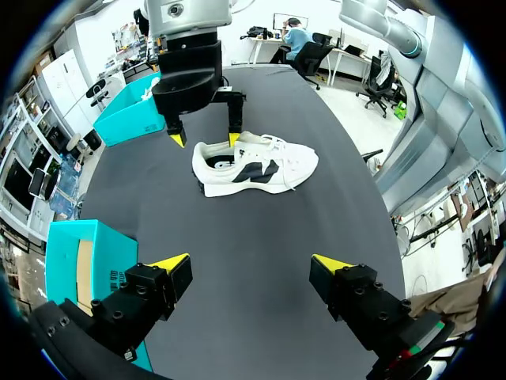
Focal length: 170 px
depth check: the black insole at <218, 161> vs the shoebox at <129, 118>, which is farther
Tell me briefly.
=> The shoebox sits farther back.
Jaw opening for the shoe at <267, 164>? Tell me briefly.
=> Best guess: 4.7 in.
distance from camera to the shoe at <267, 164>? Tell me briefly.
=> 13.3 in.
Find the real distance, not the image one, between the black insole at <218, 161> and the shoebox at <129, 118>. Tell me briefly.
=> Roughly 16.3 in in a straight line.
